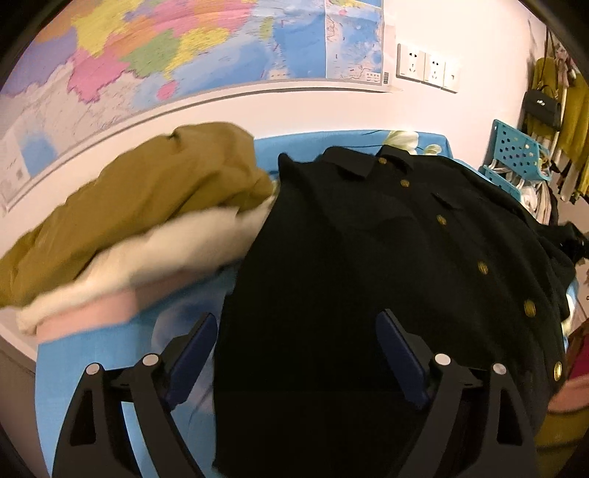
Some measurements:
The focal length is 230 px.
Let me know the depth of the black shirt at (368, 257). 20 cm
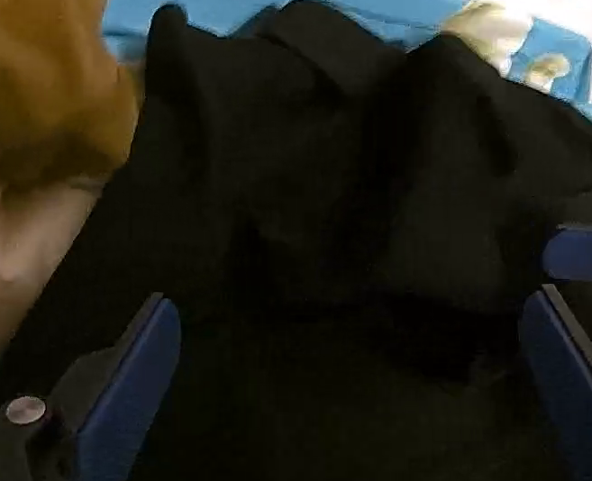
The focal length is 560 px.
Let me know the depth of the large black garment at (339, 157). 27 cm
